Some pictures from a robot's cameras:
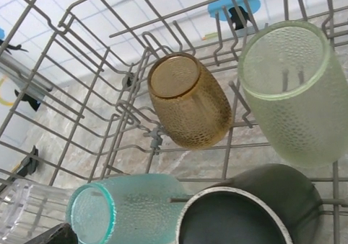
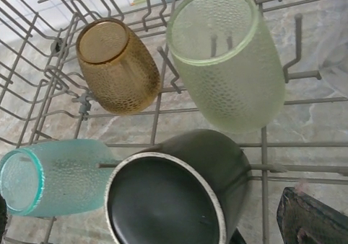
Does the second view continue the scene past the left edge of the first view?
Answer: no
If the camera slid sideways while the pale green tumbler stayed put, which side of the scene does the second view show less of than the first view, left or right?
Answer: left
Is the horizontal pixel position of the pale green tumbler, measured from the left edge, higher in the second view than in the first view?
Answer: no
